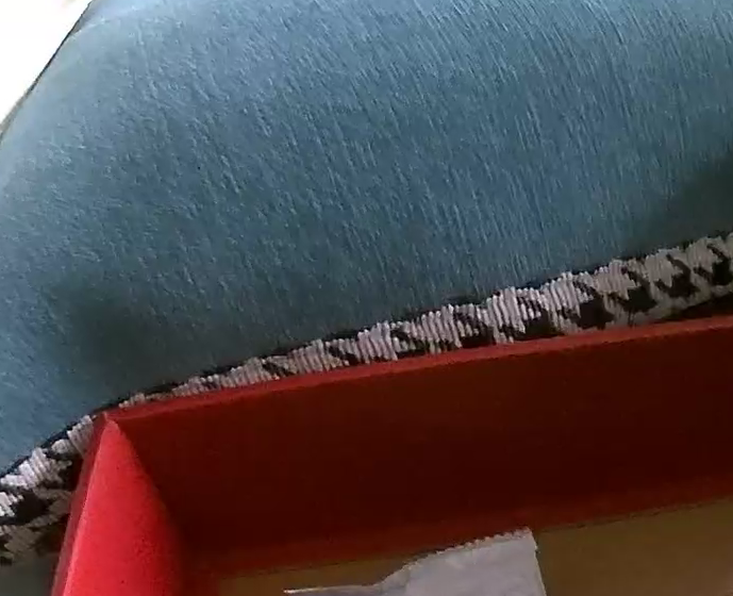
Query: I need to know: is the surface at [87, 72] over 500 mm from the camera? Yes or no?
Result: No.
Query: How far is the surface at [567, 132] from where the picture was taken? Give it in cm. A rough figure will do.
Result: About 21 cm from the camera.
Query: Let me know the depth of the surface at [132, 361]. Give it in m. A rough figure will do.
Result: It's about 0.21 m away.
